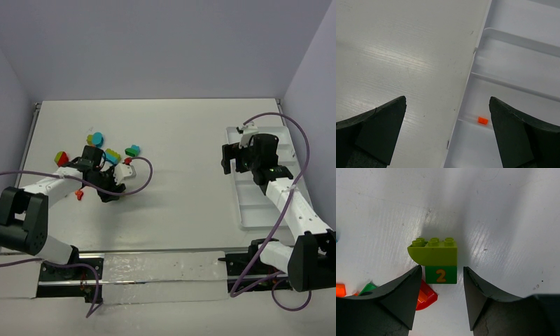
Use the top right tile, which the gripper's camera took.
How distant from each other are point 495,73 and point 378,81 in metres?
0.223

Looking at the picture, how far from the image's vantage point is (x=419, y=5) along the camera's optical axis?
0.287 m

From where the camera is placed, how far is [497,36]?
269 mm

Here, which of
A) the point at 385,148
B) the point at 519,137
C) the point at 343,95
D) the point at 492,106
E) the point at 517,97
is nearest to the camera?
the point at 519,137

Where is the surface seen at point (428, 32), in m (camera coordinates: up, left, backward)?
(0.100, 0.038, -0.283)

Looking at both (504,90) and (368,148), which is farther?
(504,90)

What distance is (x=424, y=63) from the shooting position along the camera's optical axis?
281 millimetres

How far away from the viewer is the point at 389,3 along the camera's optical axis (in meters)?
0.291

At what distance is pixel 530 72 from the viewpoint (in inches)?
10.32

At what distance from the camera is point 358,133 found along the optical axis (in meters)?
0.077

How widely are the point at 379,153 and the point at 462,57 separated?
214 mm

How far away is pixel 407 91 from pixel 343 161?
214 millimetres

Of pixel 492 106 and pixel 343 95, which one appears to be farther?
pixel 343 95

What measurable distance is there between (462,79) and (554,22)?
206 mm

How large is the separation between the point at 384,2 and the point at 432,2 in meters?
0.097

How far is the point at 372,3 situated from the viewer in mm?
294

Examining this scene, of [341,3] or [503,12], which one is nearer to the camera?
[503,12]

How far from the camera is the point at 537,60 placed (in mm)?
263

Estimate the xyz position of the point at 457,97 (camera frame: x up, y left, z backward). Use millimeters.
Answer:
(-25, -19, -273)

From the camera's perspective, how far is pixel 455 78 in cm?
27.5

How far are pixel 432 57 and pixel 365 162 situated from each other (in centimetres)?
21.9

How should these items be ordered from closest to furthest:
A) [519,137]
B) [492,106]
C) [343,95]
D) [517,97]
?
1. [519,137]
2. [492,106]
3. [517,97]
4. [343,95]

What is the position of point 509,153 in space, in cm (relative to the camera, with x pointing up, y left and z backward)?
(-4.6, -4.1, -9.5)
